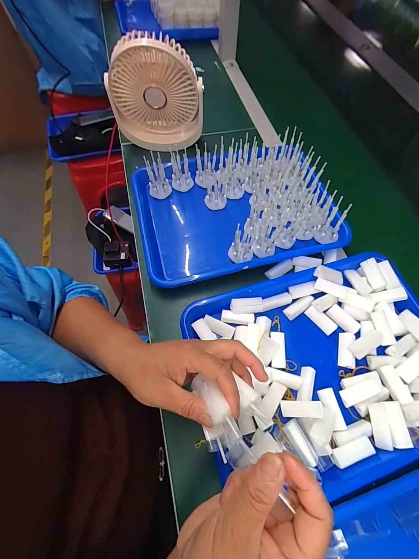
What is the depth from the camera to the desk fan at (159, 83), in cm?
44.1
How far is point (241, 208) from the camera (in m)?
0.386
